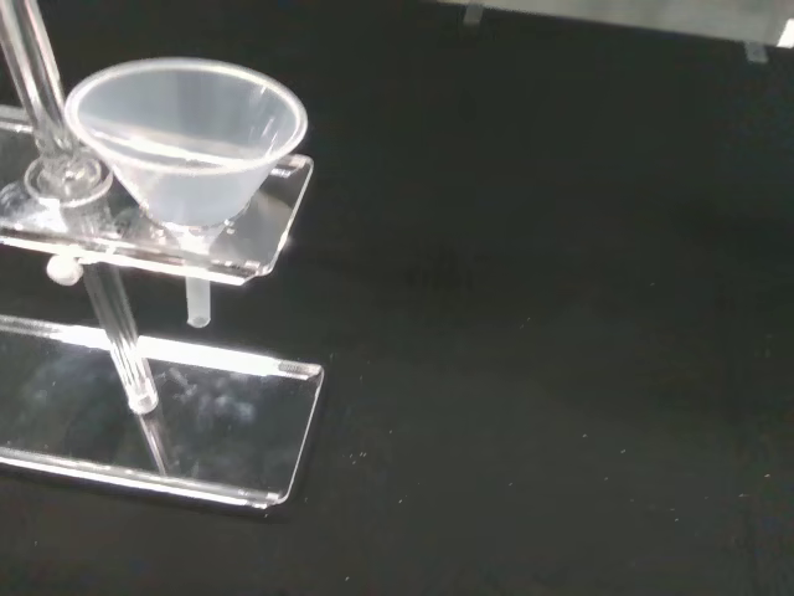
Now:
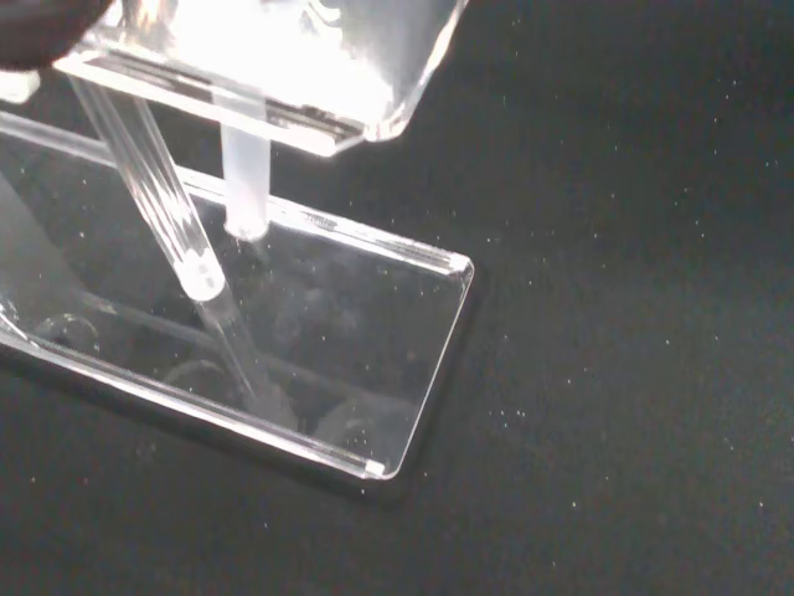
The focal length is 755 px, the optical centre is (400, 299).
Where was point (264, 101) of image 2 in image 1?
[209, 263]
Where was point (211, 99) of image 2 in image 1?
[182, 265]
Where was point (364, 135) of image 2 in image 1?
[256, 274]
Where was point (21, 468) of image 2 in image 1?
[27, 537]
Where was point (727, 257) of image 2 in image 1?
[478, 347]
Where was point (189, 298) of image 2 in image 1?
[133, 413]
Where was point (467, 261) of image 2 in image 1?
[319, 367]
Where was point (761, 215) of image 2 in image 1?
[495, 321]
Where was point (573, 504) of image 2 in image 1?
[400, 501]
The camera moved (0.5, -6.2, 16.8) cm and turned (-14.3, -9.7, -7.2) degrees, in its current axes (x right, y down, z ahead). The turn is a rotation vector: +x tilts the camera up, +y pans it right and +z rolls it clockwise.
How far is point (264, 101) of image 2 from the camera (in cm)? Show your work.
Same point in image 1: (209, 263)
Lens distortion: small
Corrected for the turn = (209, 263) rotated by (14.3, 9.7, 7.2) degrees = (353, 55)
Shift in x = 353 - 264 = 89 px
Pixels from centre = 353 - 400 = -47 px
Depth = (focal length × move right - pixels from centre × move ahead) / shift = (755 × 0.5 - (-47) × 16.8) / 89 = (377.5 - (-789.6)) / 89 = 1167.1 / 89 = 13.1 cm
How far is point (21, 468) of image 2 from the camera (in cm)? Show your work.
Same point in image 1: (27, 537)
Lens distortion: small
Corrected for the turn = (27, 537) rotated by (14.3, 9.7, 7.2) degrees = (173, 297)
Shift in y = 297 - 468 = -171 px
Pixels from centre = 297 - 299 = -2 px
Depth = (focal length × move down - pixels from centre × move ahead) / shift = (755 × (-6.2) - (-2) × 16.8) / (-171) = (-4681 - (-33.6)) / (-171) = -4647.4 / (-171) = 27.2 cm
